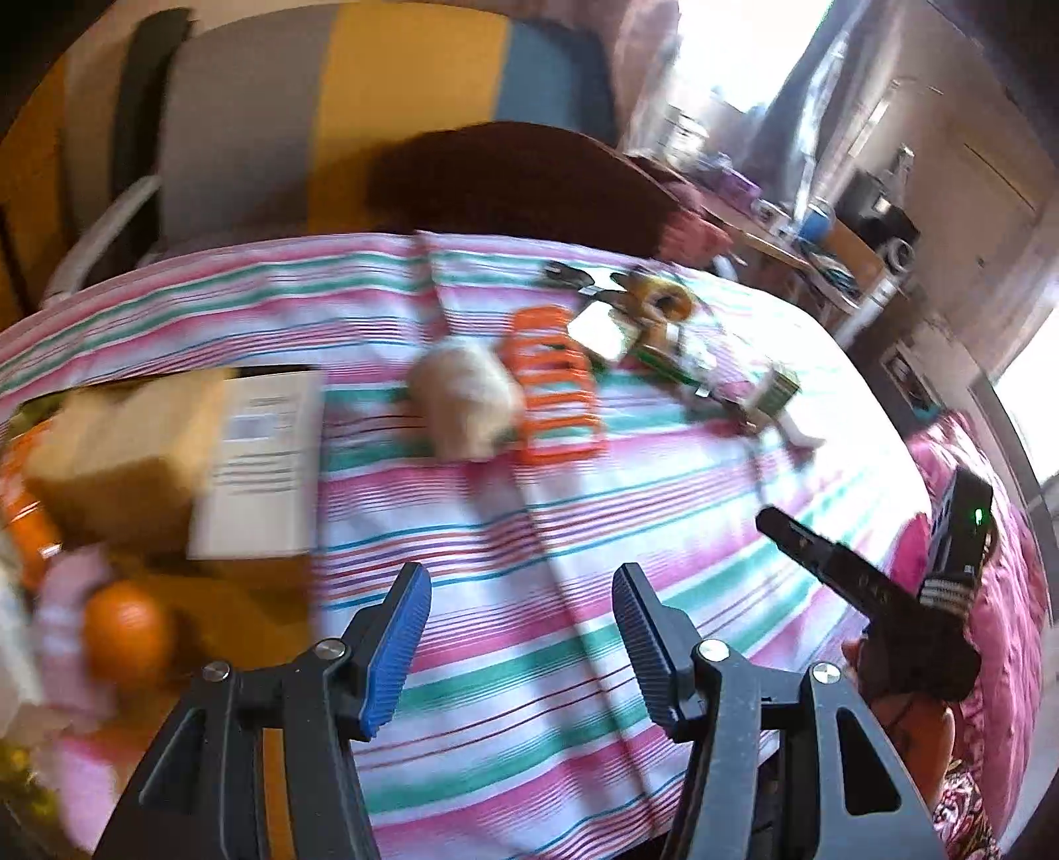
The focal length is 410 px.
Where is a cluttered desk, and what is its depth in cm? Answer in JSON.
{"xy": [813, 245], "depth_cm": 134.8}
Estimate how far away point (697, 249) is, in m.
0.63
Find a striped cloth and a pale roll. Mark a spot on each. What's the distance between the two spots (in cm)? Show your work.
Striped cloth: at (529, 530), depth ~ 22.5 cm
Pale roll: at (463, 401), depth ~ 21.7 cm
Offset across the image ~ 7.9 cm
Depth offset = 22.5 - 21.7 = 0.8 cm
Straight-line distance = sqrt(offset across the image**2 + depth offset**2) = sqrt(7.9**2 + 0.8**2) = 7.9 cm
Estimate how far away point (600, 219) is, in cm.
56.5
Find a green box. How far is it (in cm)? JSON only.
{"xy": [774, 391], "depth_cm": 31.9}
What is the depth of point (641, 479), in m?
0.27
